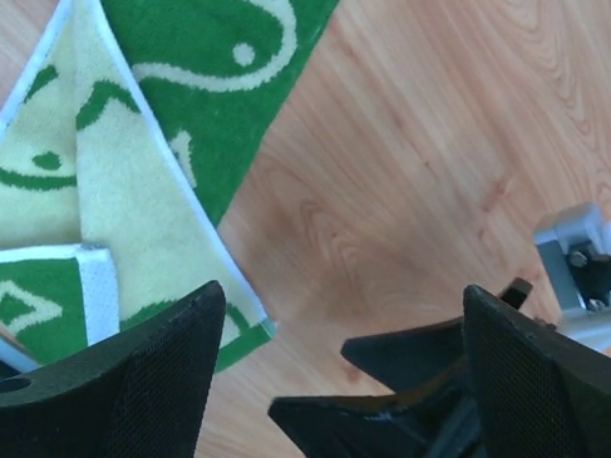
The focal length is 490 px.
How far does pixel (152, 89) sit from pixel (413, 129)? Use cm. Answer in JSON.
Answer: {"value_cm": 16.4}
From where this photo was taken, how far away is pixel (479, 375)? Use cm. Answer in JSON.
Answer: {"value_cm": 12.4}
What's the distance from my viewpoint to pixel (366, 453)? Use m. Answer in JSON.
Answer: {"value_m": 0.208}
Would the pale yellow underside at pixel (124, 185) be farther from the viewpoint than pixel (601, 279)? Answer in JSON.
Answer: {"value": true}
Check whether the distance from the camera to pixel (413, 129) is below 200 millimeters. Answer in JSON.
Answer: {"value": false}
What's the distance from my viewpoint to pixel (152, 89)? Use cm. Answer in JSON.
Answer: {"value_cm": 25.9}
